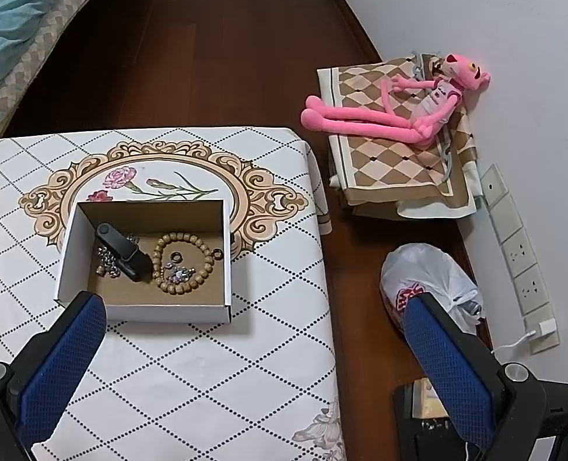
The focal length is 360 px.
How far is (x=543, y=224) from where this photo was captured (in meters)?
0.599

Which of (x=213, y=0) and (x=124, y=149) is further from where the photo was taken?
(x=213, y=0)

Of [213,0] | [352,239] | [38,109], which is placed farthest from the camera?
[213,0]

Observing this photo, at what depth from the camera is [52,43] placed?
0.688 m

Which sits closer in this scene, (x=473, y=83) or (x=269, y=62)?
(x=473, y=83)

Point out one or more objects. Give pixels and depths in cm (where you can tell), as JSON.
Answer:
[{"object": "bracelet", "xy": [187, 263]}, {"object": "white plastic bag", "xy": [429, 283]}, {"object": "pink plush toy", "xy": [403, 114], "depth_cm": 91.2}]

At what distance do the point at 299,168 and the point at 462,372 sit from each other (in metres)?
0.441

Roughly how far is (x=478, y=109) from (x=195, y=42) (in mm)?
1163

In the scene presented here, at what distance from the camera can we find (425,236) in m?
0.983

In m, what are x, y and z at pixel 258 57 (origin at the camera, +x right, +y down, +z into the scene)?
(-0.095, -0.694, 1.335)

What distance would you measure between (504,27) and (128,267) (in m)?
0.863

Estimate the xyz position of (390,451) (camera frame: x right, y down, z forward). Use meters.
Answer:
(0.258, 0.523, 0.706)

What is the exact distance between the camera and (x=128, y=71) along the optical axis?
122.3 cm

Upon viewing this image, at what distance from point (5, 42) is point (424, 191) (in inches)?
39.00

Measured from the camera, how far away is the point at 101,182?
1.500 ft

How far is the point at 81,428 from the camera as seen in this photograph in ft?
0.998

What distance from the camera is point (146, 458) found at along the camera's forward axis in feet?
0.995

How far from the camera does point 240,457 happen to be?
31.8 cm
